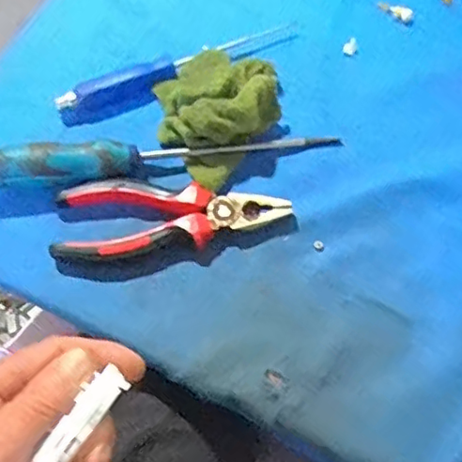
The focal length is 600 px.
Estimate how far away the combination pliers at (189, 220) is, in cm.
40.2
